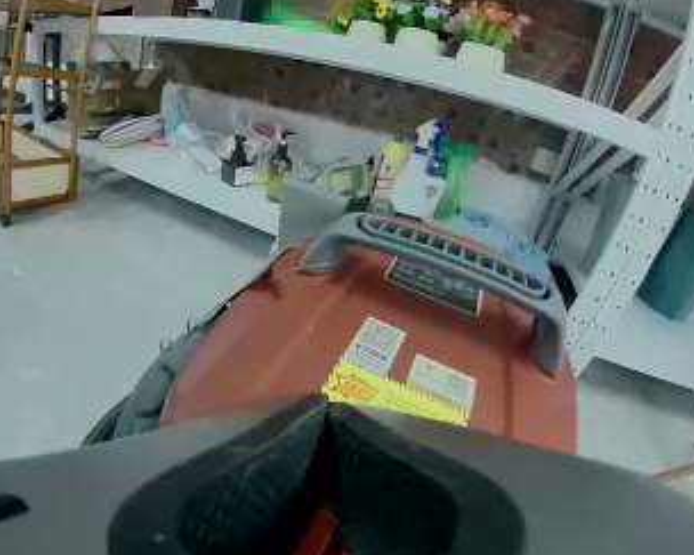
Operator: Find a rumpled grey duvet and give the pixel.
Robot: Not in this picture.
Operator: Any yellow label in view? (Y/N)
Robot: Y.
